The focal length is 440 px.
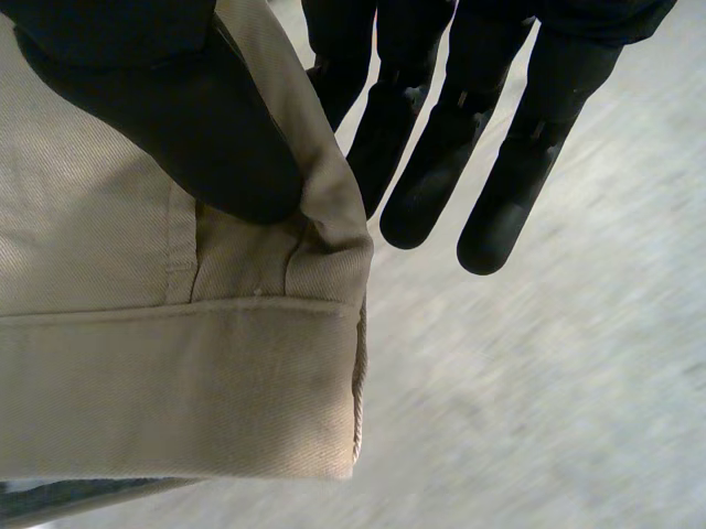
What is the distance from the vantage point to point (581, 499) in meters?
0.57

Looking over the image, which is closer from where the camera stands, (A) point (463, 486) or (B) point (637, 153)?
(A) point (463, 486)

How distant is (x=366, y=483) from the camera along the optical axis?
23.52 inches

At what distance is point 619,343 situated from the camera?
2.069ft

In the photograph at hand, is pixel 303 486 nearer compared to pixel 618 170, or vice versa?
pixel 303 486

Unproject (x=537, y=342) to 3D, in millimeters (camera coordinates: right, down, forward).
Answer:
(279, 121, 642)

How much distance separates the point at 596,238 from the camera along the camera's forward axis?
0.69 m

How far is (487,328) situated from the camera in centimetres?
65.6

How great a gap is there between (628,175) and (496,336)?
0.36 meters

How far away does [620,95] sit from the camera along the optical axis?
78.1 cm

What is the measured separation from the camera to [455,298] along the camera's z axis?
678 millimetres

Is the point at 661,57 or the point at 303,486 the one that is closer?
the point at 303,486

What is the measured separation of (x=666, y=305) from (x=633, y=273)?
0.06 meters

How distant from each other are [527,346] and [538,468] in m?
0.17

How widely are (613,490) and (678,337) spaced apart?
239 mm

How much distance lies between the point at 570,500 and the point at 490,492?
0.10 meters

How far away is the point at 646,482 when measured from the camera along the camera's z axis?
566mm

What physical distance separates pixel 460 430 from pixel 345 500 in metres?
0.19

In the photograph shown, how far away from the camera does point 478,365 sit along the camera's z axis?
2.094ft

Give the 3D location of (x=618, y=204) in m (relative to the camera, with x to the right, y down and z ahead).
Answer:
(0.442, -0.093, 0.708)

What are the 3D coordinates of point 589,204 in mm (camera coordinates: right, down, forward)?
(396, -93, 712)
